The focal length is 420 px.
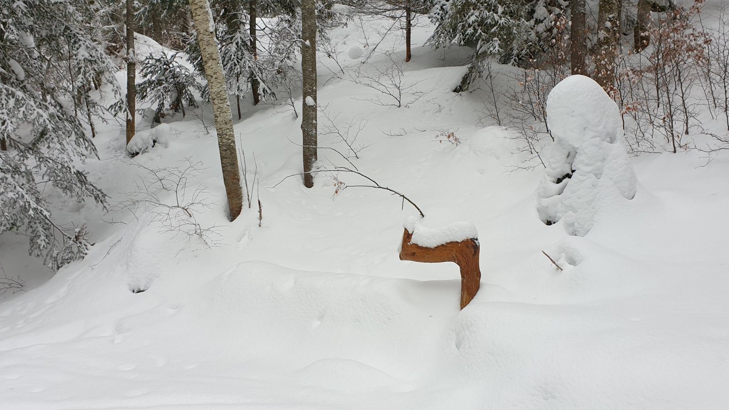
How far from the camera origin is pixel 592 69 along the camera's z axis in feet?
29.3

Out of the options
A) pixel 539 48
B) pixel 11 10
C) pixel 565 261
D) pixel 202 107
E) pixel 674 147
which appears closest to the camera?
pixel 565 261

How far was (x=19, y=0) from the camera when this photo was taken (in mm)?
6898

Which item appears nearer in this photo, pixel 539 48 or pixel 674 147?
pixel 674 147

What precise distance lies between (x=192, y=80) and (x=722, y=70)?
12.2 m

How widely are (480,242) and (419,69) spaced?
9.80 meters

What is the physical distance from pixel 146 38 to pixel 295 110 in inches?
482

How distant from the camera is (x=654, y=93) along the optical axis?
320 inches

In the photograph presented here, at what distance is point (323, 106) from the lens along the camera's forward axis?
35.8 ft

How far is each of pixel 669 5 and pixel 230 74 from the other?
38.0 feet

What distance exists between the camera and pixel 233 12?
36.2ft

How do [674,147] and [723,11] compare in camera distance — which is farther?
[723,11]

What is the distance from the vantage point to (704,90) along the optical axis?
21.9ft

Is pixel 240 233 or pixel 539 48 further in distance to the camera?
pixel 539 48

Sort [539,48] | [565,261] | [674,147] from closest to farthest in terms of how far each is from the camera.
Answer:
[565,261] < [674,147] < [539,48]

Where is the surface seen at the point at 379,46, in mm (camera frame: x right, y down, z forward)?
(612, -6565, 17359)

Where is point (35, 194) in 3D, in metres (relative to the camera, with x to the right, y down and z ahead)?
(-5.31, -0.17, 6.77)

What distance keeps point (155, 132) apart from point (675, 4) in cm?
1374

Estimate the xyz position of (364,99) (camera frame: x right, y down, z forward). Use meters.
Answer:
(-0.01, -2.76, 10.92)

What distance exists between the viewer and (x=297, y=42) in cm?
980

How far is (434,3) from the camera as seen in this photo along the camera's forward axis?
11750 mm

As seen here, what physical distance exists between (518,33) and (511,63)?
2111 mm

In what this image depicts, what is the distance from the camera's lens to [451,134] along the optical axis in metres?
8.21
